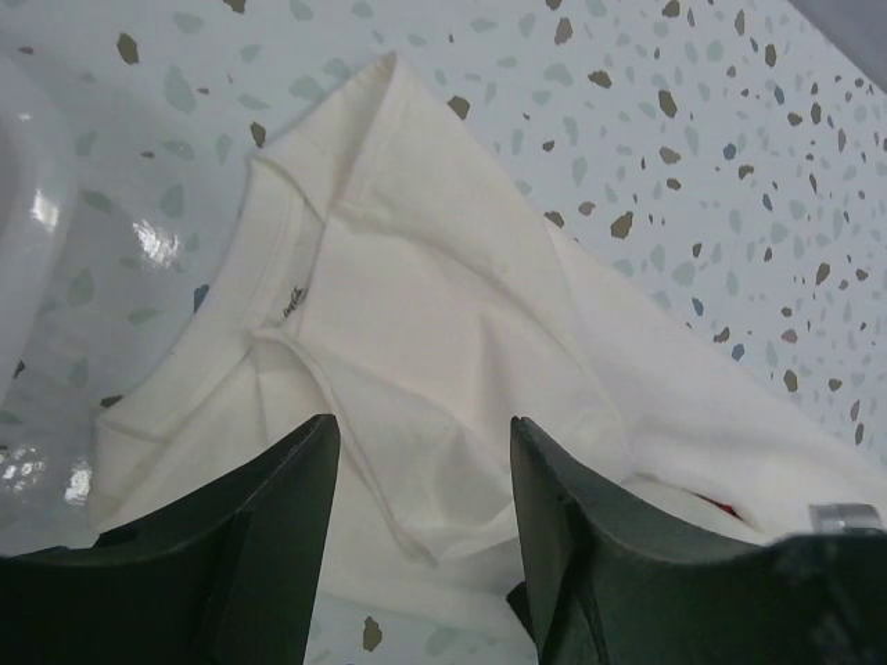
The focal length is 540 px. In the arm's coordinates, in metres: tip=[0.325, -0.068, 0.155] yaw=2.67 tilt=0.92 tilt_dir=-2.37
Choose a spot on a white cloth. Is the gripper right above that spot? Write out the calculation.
White cloth: at (445, 315)
Spot straight below the gripper: (320, 385)
Offset right in the picture ≈ 0.073 m
Offset up in the picture ≈ 0.039 m
Picture right, in the arm's axes = (cos(yaw), sin(yaw)) = (cos(2.67), sin(2.67)) = (-0.891, 0.454)
Picture up, in the arm's axes = (-sin(yaw), cos(yaw)) = (-0.454, -0.891)
Move = offset right · picture right + offset up · picture up = 0.073 · (-0.891, 0.454) + 0.039 · (-0.454, -0.891) = (-0.083, -0.002) m
New position = tip + move = (0.325, -0.068) + (-0.083, -0.002) = (0.242, -0.070) m
Distance to move = √((-0.083)² + (-0.002)²) = 0.083 m
Lined up (within 0.02 m)? 0.083 ≥ 0.02, so no
